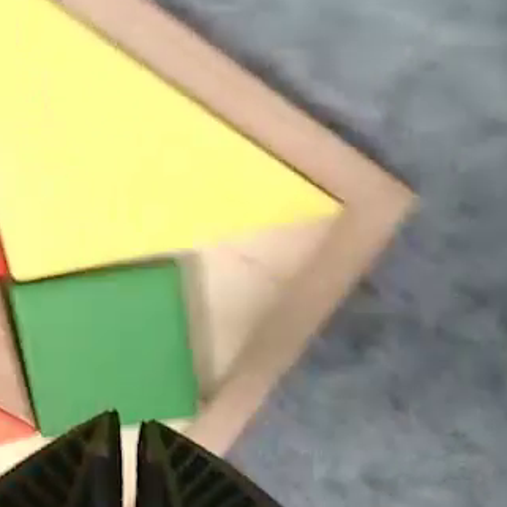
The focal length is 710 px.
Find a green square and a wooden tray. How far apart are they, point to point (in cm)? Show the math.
Green square: pixel (103, 343), depth ~ 15.4 cm
Wooden tray: pixel (376, 207), depth ~ 14.9 cm
Offset in the image plane ~ 6.5 cm
Depth offset = 15.4 - 14.9 = 0.5 cm
Straight-line distance = sqrt(offset in the image plane**2 + depth offset**2) = sqrt(6.5**2 + 0.5**2) = 6.5 cm
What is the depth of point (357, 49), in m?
0.149
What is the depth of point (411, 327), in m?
0.167
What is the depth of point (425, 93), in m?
0.152
